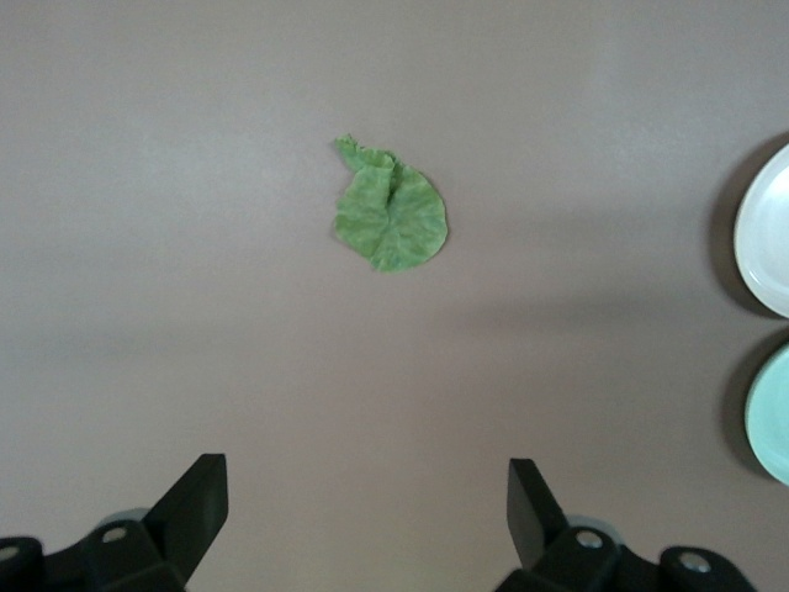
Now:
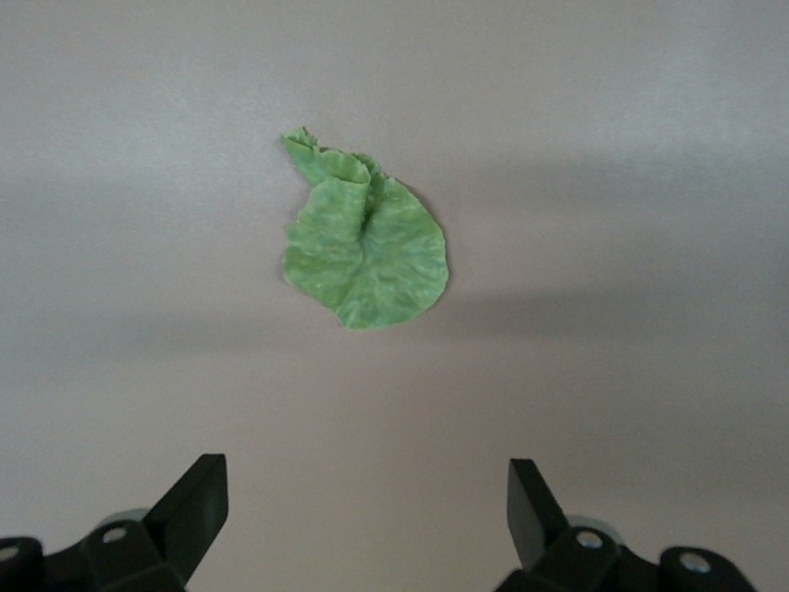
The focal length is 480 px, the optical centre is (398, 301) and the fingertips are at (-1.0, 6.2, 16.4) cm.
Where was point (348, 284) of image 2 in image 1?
[379, 239]
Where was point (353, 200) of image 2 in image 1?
[382, 179]
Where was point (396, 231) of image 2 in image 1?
[411, 201]
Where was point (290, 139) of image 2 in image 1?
[340, 141]
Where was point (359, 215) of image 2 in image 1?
[386, 190]
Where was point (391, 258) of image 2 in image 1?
[408, 220]
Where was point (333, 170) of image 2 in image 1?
[369, 161]
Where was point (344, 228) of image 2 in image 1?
[376, 199]
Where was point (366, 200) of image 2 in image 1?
[391, 181]
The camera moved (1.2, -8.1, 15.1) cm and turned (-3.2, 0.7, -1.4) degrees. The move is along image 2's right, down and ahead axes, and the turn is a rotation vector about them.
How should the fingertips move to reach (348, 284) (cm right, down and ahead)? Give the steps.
Match in image 1: (379, 239)
Lens distortion: small
Without the rotation = (379, 239) rotated by (3.2, -0.7, 1.4) degrees = (375, 211)
Parallax in y = 211 − 284 = -73 px
Pixels from centre = 211 − 301 = -90 px
Depth = (focal length × move down − pixels from centre × move ahead) / parallax = (480 × (-8.1) − (-90) × 15.1) / (-73) = (-3888 − (-1359)) / (-73) = -2529 / (-73) = 34.6 cm
Right of the camera = (x − centre x) × depth / focal length = (348 − 398) × 34.6 / 480 = -3.6 cm
Down from the camera = (y − centre y) × depth / focal length = (284 − 301) × 34.6 / 480 = -1.2 cm
Offset = (right, down, depth) − fingertips = (-3.6, -1.2, 34.6) − (-1.0, 6.2, 16.4) = (-2.6, -7.4, 18.2) cm
Between the fingers? no
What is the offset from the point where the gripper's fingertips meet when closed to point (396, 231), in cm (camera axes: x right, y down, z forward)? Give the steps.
Match in image 1: (411, 201)
Lens distortion: small
Without the rotation = (411, 201) rotated by (3.2, -0.7, 1.4) degrees = (408, 173)
Parallax in y = 173 − 231 = -58 px
Pixels from centre = 173 − 301 = -128 px
Depth = (focal length × move down − pixels from centre × move ahead) / parallax = (480 × (-8.1) − (-128) × 15.1) / (-58) = (-3888 − (-1932.8)) / (-58) = -1955.2 / (-58) = 33.7 cm
Right of the camera = (x − centre x) × depth / focal length = (396 − 398) × 33.7 / 480 = -0.1 cm
Down from the camera = (y − centre y) × depth / focal length = (231 − 301) × 33.7 / 480 = -4.9 cm
Offset = (right, down, depth) − fingertips = (-0.1, -4.9, 33.7) − (-1.0, 6.2, 16.4) = (0.9, -11.1, 17.3) cm
Between the fingers? no
